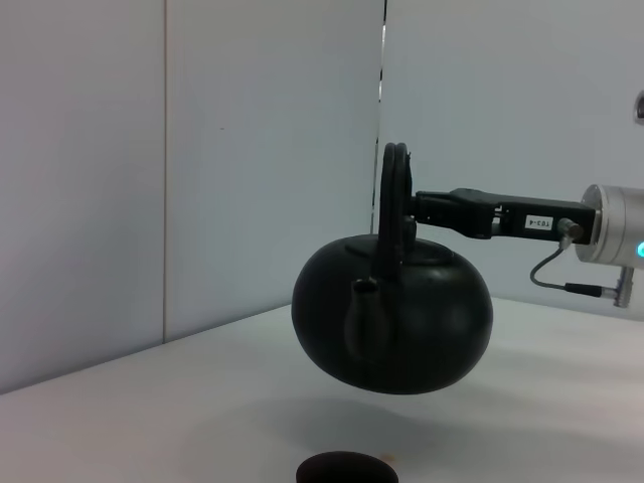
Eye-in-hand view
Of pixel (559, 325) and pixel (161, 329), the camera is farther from pixel (559, 325).
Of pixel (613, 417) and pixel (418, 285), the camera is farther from pixel (613, 417).
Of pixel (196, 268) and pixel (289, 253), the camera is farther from pixel (289, 253).
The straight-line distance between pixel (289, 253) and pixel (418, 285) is 16.7 in.
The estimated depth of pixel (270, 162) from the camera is 27.8 in.
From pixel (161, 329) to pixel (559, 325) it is 17.8 in.
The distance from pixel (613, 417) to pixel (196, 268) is 15.7 in.
